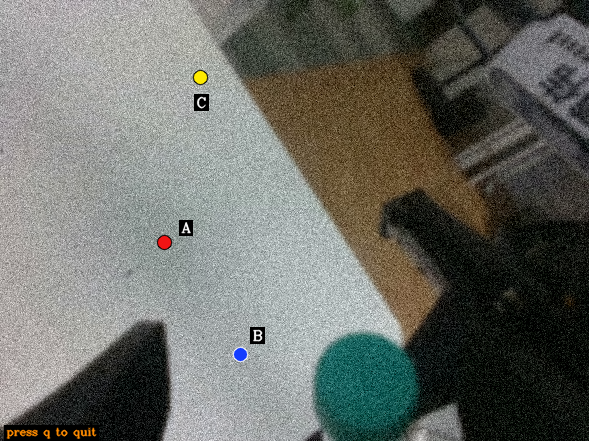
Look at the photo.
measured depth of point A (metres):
0.398
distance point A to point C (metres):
0.189
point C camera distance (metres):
0.517
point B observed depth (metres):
0.397
